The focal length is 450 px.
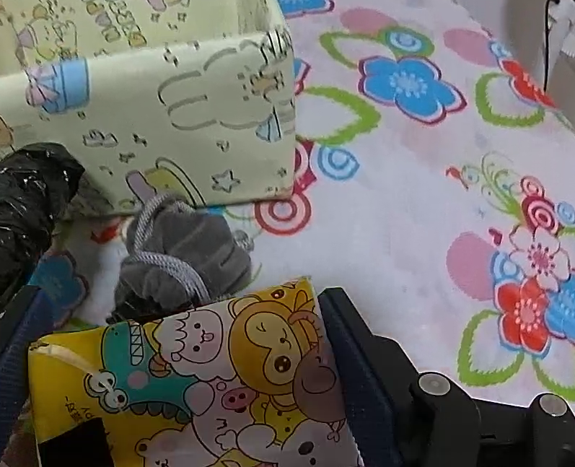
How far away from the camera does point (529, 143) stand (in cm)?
27.1

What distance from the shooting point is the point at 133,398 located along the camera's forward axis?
3.56 inches

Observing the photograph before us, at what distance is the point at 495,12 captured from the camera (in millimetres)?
697

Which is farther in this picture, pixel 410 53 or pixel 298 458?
pixel 410 53

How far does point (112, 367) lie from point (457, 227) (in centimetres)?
19.3

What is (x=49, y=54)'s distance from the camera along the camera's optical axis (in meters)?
0.277

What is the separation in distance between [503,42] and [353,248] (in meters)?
0.765

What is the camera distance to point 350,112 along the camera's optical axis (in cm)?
28.5

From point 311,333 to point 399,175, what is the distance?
0.561 ft

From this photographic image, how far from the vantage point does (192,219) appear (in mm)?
190

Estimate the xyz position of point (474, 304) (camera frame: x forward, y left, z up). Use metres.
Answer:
(0.203, -0.093, -0.036)

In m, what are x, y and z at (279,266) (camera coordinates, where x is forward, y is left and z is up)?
(0.216, 0.004, -0.016)

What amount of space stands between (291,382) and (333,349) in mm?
13

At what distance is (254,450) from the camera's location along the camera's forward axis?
9.2 centimetres

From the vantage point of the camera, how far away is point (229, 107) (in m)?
0.178

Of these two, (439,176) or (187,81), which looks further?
(439,176)

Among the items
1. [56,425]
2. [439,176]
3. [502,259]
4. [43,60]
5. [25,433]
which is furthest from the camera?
[43,60]

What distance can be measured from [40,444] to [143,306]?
87 mm

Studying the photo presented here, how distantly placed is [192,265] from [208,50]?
0.280ft

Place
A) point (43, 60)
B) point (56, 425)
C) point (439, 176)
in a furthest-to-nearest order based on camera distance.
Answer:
point (43, 60) > point (439, 176) > point (56, 425)

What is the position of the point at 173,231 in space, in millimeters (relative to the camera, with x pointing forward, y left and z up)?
(185, 48, 1)

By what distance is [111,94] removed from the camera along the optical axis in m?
0.160

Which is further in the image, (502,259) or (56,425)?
(502,259)
